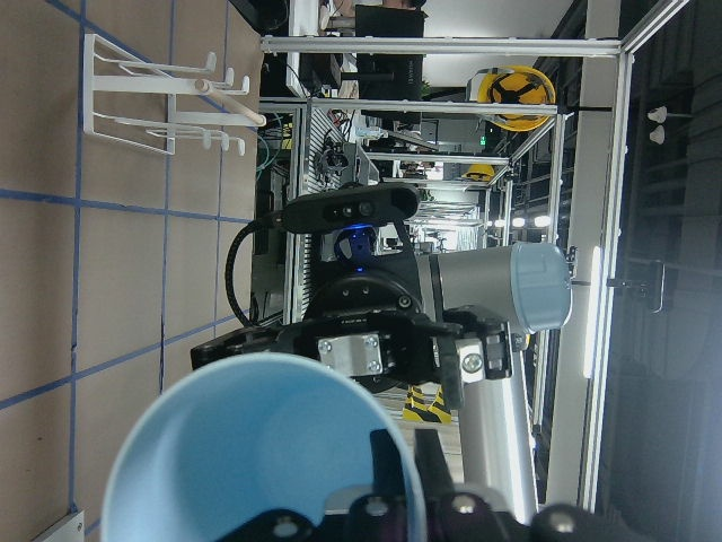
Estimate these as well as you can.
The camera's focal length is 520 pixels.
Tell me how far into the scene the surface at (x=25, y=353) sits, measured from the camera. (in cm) 63.1 cm
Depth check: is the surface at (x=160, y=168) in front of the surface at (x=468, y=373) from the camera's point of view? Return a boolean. false
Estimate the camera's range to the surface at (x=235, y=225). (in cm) 128.3 cm
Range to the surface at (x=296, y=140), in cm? 211.0 cm
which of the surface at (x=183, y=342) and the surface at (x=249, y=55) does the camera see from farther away the surface at (x=249, y=55)
